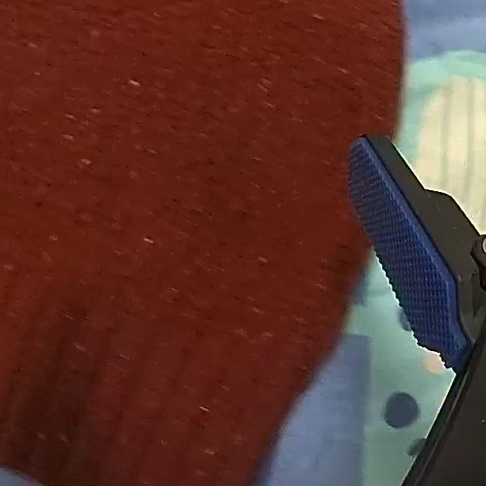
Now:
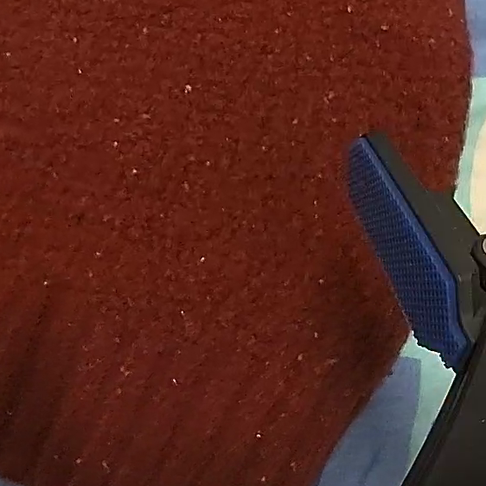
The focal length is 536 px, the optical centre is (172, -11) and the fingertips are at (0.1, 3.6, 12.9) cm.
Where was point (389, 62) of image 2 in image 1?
[322, 49]
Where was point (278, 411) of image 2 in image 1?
[219, 384]
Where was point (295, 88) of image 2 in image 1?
[232, 78]
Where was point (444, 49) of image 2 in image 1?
[376, 33]
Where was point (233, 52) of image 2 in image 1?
[175, 47]
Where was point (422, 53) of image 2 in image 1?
[354, 37]
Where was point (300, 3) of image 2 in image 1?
out of view
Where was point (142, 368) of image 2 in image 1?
[94, 343]
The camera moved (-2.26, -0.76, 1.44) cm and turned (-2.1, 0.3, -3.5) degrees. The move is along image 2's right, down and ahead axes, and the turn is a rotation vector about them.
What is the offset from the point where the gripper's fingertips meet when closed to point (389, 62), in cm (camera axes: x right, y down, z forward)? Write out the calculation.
In image 1: (322, 49)
Lens distortion: too large to triangulate
Depth by eye ≈ 17.4 cm
Right of the camera ≈ 7.5 cm
Down from the camera ≈ 2.5 cm
From the fingertips = (right, down, depth) - fingertips = (7.5, 2.5, 17.4) - (0.1, 3.6, 12.9) = (7.4, -1.1, 4.5) cm
If I closed now, would that point be between the fingertips? no
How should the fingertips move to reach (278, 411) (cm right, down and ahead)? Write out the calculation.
In image 1: (219, 384)
Lens distortion: too large to triangulate
Depth by eye ≈ 11.4 cm
Right of the camera ≈ 3.0 cm
Down from the camera ≈ 11.9 cm
From the fingertips = (right, down, depth) - fingertips = (3.0, 11.9, 11.4) - (0.1, 3.6, 12.9) = (2.9, 8.3, -1.5) cm
If I closed now, would that point be between the fingertips? no
